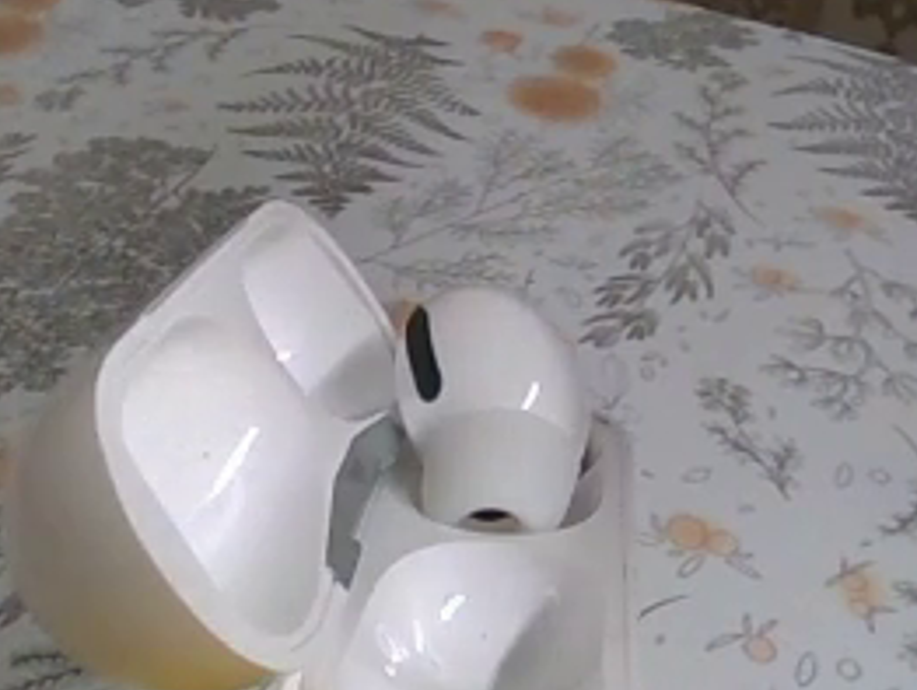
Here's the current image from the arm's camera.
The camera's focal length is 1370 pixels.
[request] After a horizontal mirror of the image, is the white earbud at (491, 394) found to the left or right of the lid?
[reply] left
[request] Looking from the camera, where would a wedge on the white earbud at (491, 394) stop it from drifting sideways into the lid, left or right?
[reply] left
